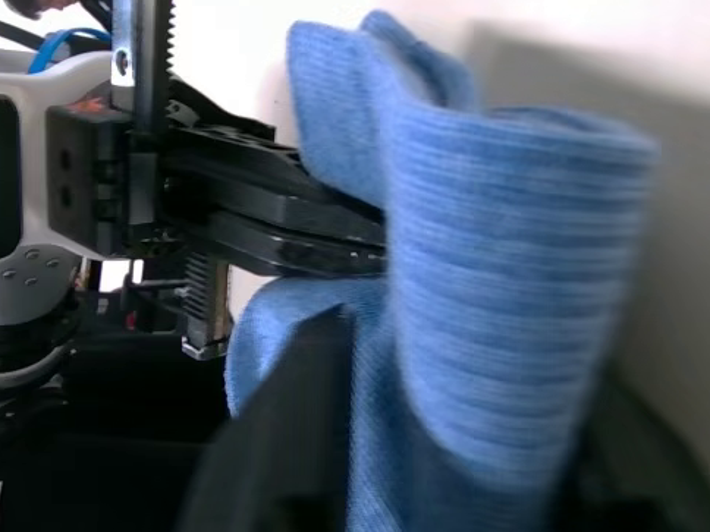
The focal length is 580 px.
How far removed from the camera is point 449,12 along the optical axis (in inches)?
4.95

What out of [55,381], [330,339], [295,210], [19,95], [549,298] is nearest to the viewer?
[549,298]

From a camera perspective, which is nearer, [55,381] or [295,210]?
[295,210]

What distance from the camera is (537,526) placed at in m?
0.064

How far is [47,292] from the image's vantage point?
0.286m

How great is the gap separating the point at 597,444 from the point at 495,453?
0.011 meters

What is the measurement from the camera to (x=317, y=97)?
0.353ft

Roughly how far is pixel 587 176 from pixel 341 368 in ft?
0.123

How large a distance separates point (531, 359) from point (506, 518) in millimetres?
20

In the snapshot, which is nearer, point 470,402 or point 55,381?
point 470,402

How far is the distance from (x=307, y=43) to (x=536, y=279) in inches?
2.72

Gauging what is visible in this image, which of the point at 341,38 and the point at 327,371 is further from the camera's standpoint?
the point at 341,38

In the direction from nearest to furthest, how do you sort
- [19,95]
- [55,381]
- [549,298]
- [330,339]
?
1. [549,298]
2. [330,339]
3. [19,95]
4. [55,381]

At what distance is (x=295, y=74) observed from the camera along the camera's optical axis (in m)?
0.109

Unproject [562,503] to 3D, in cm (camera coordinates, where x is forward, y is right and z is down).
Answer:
(6.2, 2.3, 2.6)

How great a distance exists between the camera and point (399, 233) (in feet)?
0.222

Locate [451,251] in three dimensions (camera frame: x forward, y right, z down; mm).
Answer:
(61, 10, -2)

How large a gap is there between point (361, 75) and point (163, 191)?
8.3 centimetres

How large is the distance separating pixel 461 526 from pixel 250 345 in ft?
0.205

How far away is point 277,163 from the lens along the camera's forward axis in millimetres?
134

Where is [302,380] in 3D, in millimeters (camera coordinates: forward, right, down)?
(71, -6, 14)

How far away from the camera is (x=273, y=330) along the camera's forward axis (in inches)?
4.41

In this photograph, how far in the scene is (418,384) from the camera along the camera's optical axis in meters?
0.068
